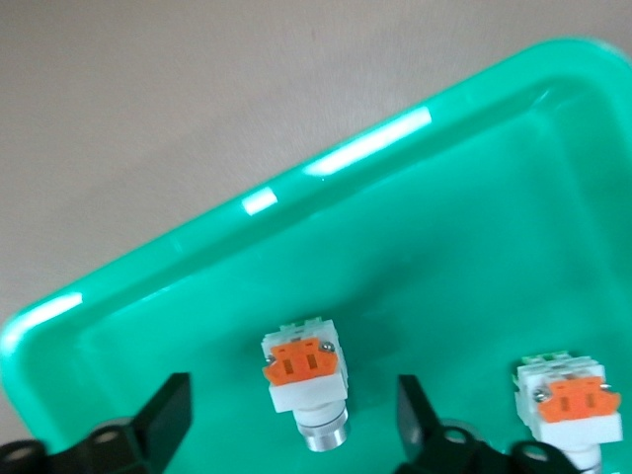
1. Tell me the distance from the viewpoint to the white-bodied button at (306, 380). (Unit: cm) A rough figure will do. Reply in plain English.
From the lens, the white-bodied button at (306, 380) is about 18cm away.
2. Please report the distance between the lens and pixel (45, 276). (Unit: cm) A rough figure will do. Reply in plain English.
Pixel (45, 276) is at a depth of 22cm.
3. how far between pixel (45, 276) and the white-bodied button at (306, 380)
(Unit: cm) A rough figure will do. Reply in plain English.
distance from pixel (45, 276) to the white-bodied button at (306, 380) is roughly 16cm
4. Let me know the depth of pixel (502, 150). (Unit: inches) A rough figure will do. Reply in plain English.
The range from the camera to pixel (502, 150) is 8in.
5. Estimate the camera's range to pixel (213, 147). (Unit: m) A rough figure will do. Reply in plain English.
The estimated depth of pixel (213, 147) from the camera is 0.20m.
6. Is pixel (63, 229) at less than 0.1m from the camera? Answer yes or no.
No.
